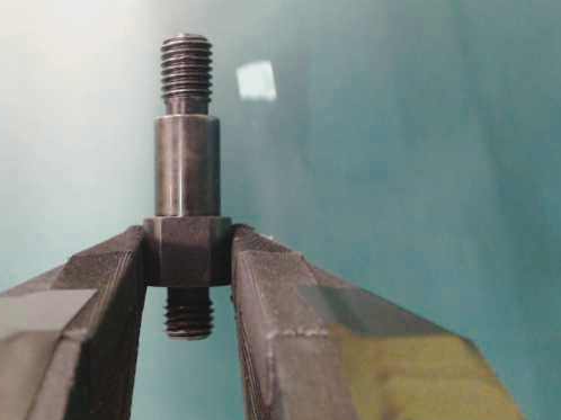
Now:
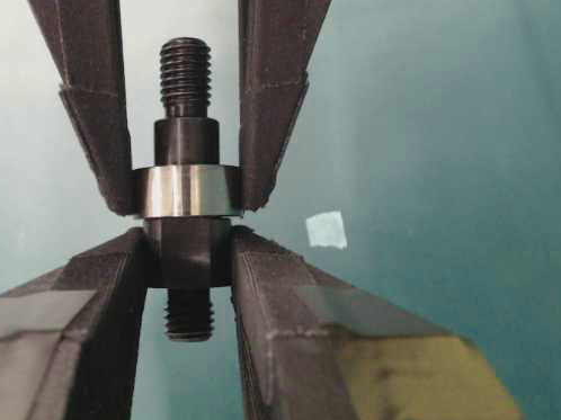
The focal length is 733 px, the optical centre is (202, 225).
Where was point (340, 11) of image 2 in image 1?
out of view
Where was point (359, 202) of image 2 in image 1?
[291, 58]
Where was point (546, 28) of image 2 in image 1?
out of view
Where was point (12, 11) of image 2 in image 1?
out of view
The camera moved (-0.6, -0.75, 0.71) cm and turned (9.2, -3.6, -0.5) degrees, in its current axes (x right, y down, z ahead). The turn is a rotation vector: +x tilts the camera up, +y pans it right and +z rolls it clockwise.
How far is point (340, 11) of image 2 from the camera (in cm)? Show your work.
Match in image 1: out of view, so can't triangulate
Estimated depth ≈ 26.7 cm
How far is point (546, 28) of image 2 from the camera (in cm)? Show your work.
Match in image 1: out of view, so can't triangulate
Estimated depth ≈ 24.7 cm
